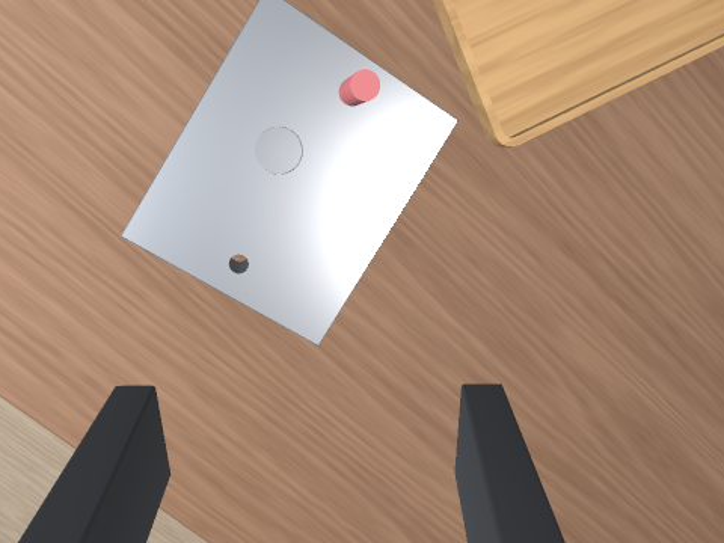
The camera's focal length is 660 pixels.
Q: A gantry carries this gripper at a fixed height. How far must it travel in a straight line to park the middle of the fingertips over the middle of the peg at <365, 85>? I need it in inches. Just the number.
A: 3.4
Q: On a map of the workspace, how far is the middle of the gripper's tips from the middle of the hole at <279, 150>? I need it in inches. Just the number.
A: 2.1
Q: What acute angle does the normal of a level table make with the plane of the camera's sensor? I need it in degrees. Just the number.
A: 76
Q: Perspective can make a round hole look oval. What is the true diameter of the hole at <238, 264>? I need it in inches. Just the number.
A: 0.3
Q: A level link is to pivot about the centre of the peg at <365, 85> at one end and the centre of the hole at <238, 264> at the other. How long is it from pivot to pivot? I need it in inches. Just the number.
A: 3.5
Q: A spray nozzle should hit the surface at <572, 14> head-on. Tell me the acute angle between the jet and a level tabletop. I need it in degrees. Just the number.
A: 90
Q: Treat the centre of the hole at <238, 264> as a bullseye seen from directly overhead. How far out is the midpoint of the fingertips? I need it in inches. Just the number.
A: 0.7
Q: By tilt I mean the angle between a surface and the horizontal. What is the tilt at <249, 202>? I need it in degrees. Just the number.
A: 0
